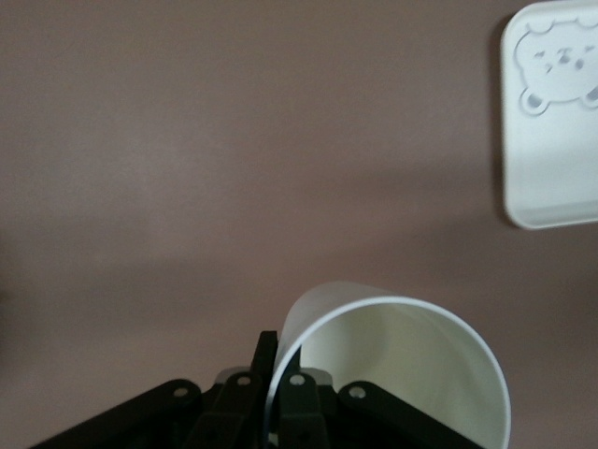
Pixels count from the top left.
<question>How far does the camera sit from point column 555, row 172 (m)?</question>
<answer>0.383</answer>
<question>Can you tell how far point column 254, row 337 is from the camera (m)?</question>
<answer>0.403</answer>
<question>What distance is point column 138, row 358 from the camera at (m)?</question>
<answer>0.402</answer>
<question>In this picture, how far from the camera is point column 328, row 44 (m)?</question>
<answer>0.356</answer>
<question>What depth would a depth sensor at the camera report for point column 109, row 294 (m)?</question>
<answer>0.389</answer>
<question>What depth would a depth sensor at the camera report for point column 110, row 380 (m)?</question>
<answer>0.405</answer>
